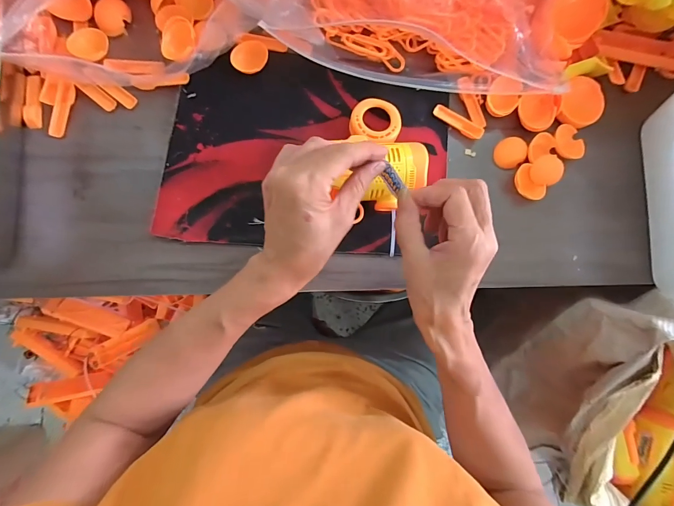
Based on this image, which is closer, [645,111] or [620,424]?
[620,424]

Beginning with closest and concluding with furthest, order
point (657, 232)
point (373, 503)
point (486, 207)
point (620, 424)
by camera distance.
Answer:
point (373, 503), point (486, 207), point (620, 424), point (657, 232)

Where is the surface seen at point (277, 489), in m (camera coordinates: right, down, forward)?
(-0.035, 0.138, 0.194)

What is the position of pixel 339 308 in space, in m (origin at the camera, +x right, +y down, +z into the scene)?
(0.008, 0.185, 1.111)

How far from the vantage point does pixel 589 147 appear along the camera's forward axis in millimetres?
435

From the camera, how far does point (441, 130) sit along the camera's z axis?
0.391 metres

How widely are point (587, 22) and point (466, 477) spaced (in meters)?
0.480

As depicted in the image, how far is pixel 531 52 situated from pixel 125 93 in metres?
0.455

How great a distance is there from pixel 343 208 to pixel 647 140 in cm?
40.8

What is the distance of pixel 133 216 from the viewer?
357 millimetres

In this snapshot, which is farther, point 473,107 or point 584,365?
point 473,107

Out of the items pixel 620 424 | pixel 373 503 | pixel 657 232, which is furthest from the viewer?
pixel 657 232

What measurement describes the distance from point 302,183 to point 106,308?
48.2cm

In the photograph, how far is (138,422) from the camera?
26.3 centimetres

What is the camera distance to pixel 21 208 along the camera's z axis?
35.1 cm

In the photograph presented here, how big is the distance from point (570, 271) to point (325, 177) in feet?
1.075

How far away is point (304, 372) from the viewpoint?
36.7 centimetres

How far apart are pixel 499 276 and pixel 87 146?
48.6cm

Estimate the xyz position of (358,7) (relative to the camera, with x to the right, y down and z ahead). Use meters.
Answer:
(0.025, -0.281, 0.381)

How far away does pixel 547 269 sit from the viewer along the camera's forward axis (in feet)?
1.240

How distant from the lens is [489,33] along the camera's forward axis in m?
0.379

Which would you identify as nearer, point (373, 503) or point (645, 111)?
point (373, 503)

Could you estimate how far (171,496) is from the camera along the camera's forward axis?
0.618ft
